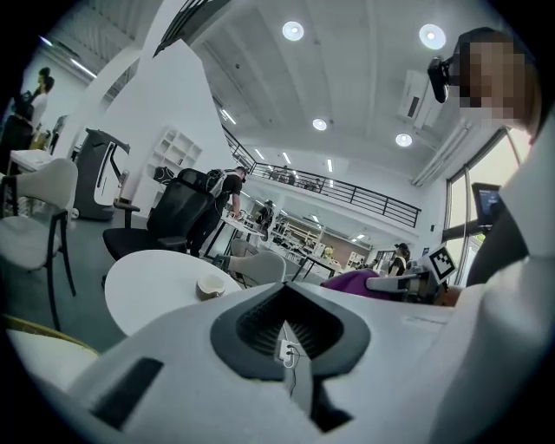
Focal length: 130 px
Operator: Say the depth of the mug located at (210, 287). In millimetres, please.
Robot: Maybe 385 mm.
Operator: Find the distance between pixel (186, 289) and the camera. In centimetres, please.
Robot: About 37.6 cm.
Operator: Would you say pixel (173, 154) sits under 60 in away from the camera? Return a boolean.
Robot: false
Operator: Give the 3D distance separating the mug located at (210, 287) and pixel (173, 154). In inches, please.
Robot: I'd say 138.9 in.
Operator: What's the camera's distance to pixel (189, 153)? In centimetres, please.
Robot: Somewhere near 270.6 cm.
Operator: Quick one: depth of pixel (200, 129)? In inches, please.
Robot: Its depth is about 106.1 in.
